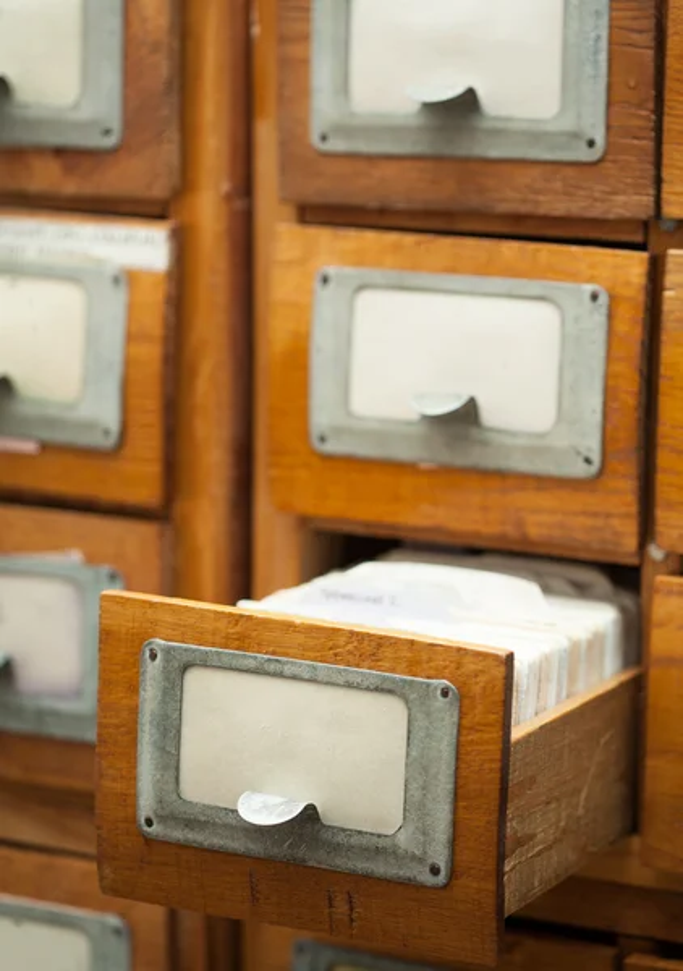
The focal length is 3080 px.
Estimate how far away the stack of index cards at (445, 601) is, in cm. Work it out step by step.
Edge pixels: (238, 603), (638, 639)
Physical size ≈ 15.3 cm
Size in pixels = √((638 − 238)² + (639 − 603)²) = 402 px
Depth = focal length × physical size ÷ size in pixels = 3080 × 15.3 ÷ 402 = 117.2 cm
